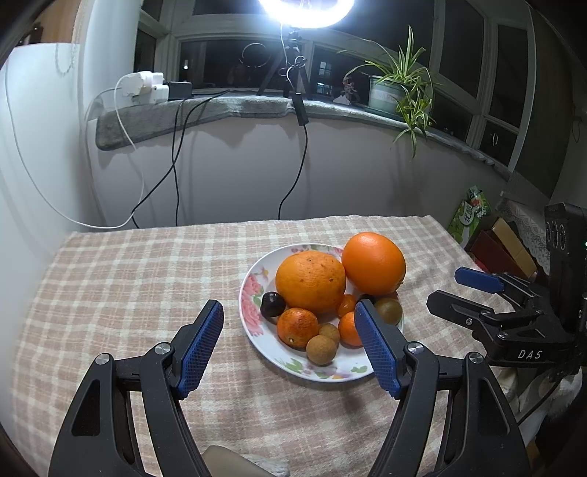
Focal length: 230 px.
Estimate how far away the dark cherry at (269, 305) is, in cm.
23.0
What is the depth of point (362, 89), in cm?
99.6
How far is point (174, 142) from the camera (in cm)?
39.5
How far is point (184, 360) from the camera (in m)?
0.070
